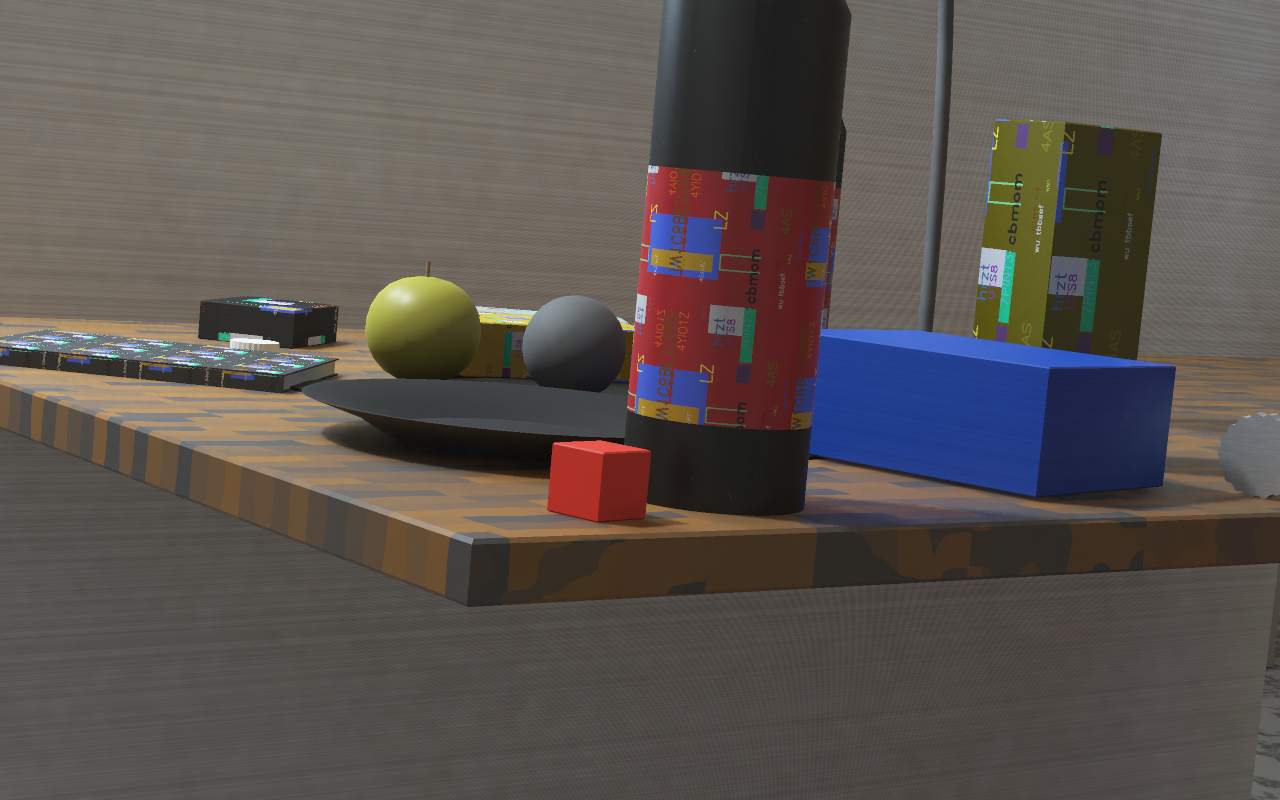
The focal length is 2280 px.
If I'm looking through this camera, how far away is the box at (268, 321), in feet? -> approx. 5.5 feet
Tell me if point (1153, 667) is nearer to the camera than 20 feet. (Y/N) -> Y
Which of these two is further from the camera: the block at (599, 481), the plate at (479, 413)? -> the plate
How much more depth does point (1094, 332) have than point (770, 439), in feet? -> approx. 1.1 feet
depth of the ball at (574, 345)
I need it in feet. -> approx. 4.7 feet
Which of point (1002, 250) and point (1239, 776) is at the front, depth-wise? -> point (1002, 250)
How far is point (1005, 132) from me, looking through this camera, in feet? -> approx. 4.5 feet
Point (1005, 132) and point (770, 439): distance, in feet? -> approx. 1.4 feet
